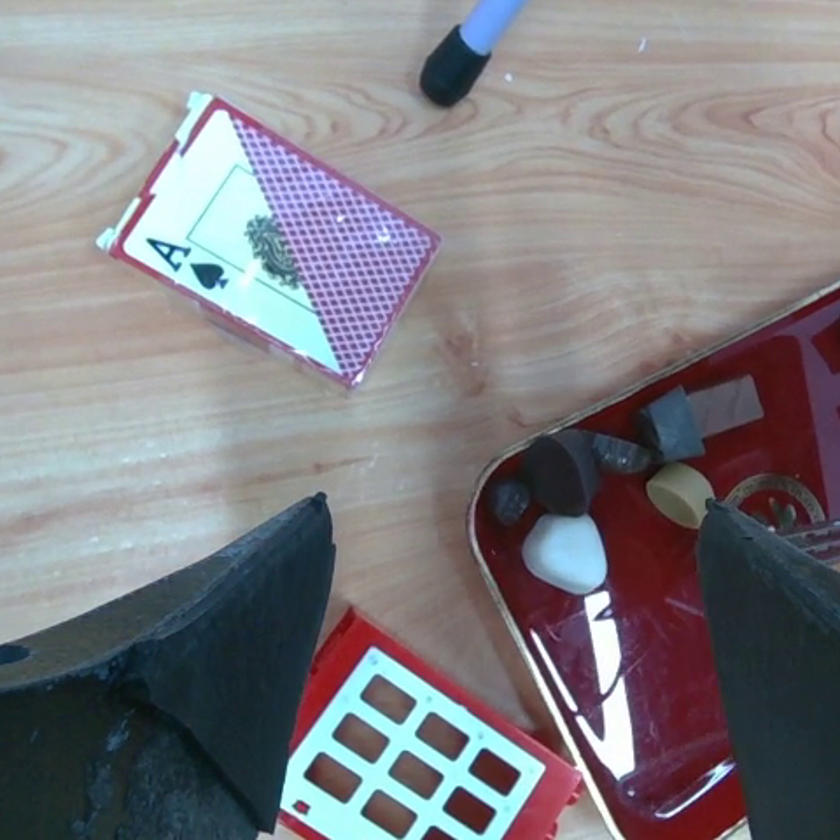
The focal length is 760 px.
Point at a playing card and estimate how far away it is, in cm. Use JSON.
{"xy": [252, 228], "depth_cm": 25.3}
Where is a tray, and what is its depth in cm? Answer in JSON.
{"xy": [613, 643], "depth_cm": 29.4}
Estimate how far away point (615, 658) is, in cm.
29.4
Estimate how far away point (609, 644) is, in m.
0.29
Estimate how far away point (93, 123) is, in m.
0.26
